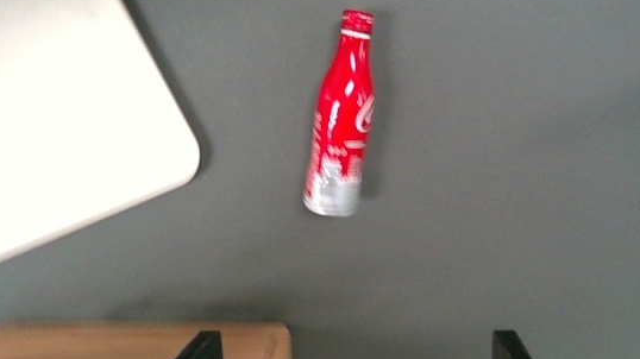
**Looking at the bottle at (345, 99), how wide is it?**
Best guess: 2.0in.

